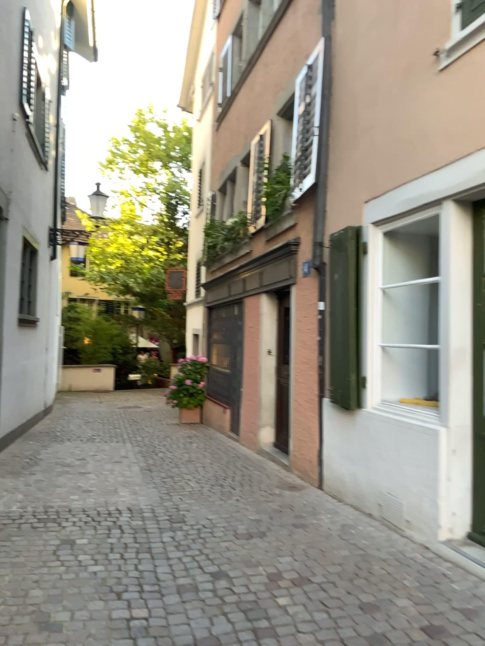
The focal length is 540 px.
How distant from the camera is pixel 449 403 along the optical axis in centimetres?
347

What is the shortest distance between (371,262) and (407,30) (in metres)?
1.74

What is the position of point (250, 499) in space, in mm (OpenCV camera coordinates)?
(74, 1579, 4609)

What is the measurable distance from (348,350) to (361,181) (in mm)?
1421

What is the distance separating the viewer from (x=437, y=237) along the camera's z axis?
4.20 metres

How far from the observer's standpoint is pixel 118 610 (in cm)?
265

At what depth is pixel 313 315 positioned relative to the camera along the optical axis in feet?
16.4

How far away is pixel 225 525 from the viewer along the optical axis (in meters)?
3.95

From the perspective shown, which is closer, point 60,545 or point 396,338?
point 60,545

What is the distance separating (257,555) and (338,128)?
11.8ft

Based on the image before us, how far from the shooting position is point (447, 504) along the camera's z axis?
3480mm

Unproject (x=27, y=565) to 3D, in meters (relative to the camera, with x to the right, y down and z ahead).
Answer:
(-1.26, 1.47, 3.16)

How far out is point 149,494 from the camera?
15.5ft

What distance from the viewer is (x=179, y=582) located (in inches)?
117

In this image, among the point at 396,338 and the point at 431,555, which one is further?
the point at 396,338

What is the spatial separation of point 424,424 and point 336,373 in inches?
45.6

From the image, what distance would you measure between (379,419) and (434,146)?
2019 mm

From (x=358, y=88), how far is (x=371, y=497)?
3.37 m

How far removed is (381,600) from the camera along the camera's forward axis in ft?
9.13

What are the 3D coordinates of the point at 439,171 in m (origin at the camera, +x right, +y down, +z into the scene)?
(1.31, -0.95, 3.54)
